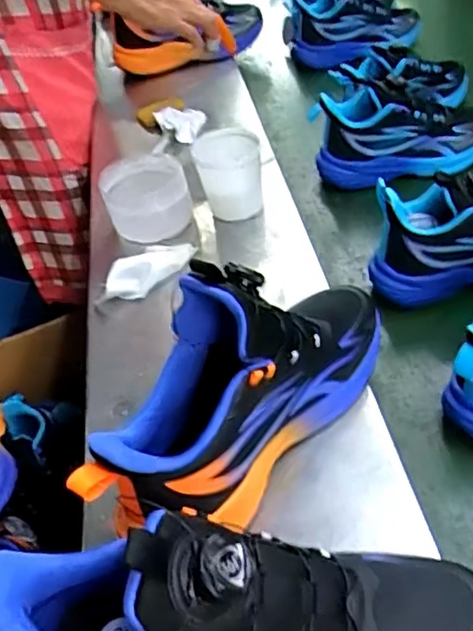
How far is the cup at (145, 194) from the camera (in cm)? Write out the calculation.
Endpoints: (101, 198), (191, 198)
Actual size ≈ 10.1 cm
Size in the image = 191 - 101 = 90 px
Focal length ≈ 600 px
Depth = focal length * actual size / size in the image = 600 * 10.1 / 90 = 67.3 cm
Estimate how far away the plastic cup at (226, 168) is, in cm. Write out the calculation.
Endpoints: (228, 127), (228, 222)
Actual size ≈ 10.7 cm
Size in the image = 222 - 127 = 95 px
Depth = focal length * actual size / size in the image = 600 * 10.7 / 95 = 67.6 cm
